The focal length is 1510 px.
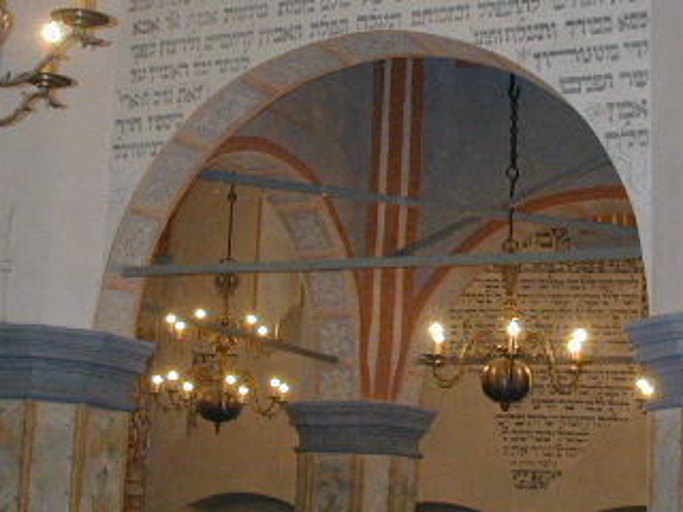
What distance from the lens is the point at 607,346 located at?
1544cm

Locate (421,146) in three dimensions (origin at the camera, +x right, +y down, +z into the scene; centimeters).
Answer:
(67, -91, 1257)

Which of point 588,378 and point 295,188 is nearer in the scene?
point 295,188

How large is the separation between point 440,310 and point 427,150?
4.57ft

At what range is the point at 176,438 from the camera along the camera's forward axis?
17.5m

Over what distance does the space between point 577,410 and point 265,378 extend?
12.1 feet

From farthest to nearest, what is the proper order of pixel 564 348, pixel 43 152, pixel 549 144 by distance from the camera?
pixel 564 348
pixel 549 144
pixel 43 152

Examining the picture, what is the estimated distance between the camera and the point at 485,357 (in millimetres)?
11487

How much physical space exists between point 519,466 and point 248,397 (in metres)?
3.27

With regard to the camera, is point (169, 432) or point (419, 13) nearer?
point (419, 13)

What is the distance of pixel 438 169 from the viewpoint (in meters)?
12.7

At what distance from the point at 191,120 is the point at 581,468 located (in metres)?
8.22

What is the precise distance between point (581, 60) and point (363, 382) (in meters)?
5.19

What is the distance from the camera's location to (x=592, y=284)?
15.5 m

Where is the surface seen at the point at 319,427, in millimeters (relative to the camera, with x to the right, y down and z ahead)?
(-176, 1360, 11983)

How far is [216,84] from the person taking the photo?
328 inches

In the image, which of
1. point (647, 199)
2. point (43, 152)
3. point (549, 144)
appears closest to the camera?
point (647, 199)

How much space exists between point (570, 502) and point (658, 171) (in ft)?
29.1

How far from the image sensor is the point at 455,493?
1585 cm

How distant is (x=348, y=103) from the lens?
1232 centimetres

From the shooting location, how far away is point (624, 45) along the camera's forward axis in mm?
7238

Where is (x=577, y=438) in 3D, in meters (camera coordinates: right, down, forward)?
(2.41, 1.86, 15.40)
